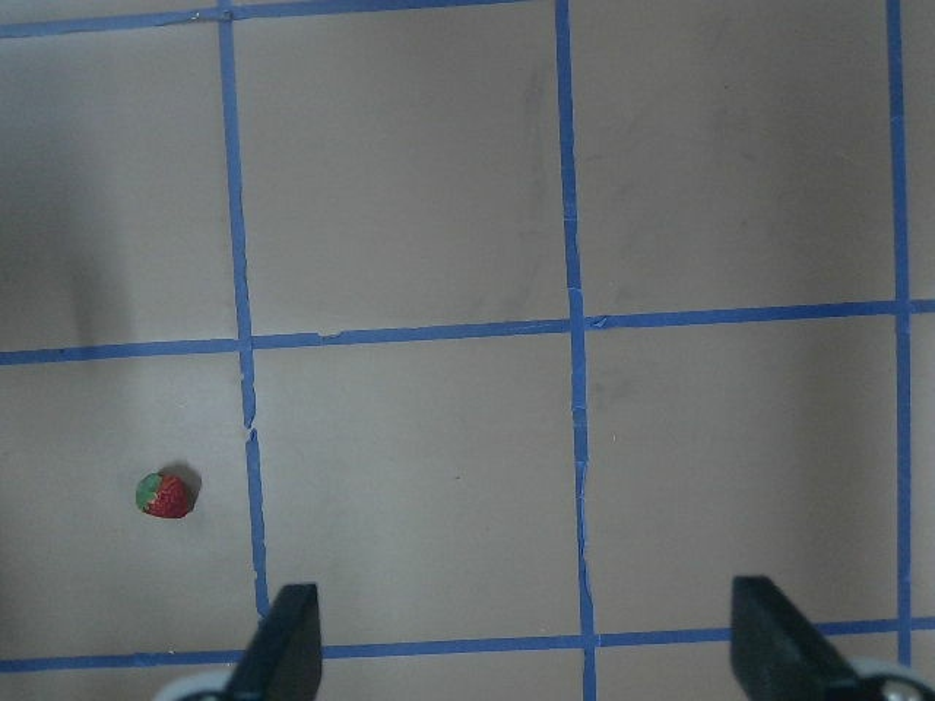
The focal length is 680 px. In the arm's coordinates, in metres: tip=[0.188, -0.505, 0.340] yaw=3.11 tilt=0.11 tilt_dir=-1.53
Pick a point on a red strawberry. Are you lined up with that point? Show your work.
Red strawberry: at (164, 497)
Where the gripper would land: (495, 434)
Error right in the image ~ -0.234 m
Error up in the image ~ -0.037 m
Image right, in the arm's axes = (cos(yaw), sin(yaw)) = (cos(3.11), sin(3.11)) = (-1.000, 0.032)
Image up, in the arm's axes = (-sin(yaw), cos(yaw)) = (-0.032, -1.000)
Move = error right * image right + error up * image up = -0.234 * (-1.000, 0.032) + (-0.037) * (-0.032, -1.000) = (0.235, 0.030) m
Goal = tip + move = (0.188, -0.505) + (0.235, 0.030) = (0.423, -0.475) m
Length of the move = sqrt(0.235**2 + 0.030**2) = 0.237 m
Lined up (within 0.02 m)? 0.237 >= 0.02, so no
